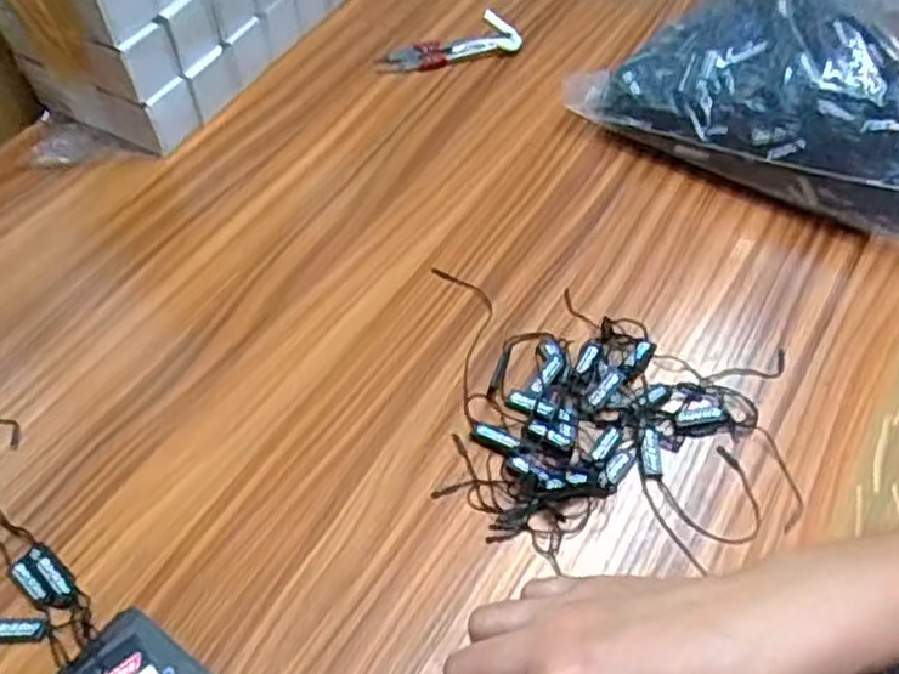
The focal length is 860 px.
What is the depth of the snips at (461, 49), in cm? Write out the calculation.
Opposite edges: (379, 63), (522, 36)
Physical size ~ 11.0 cm
Apparent size = sqrt((522 - 379)**2 + (63 - 36)**2) = 146 px
Depth = focal length * physical size / apparent size = 860 * 11.0 / 146 = 64.8 cm
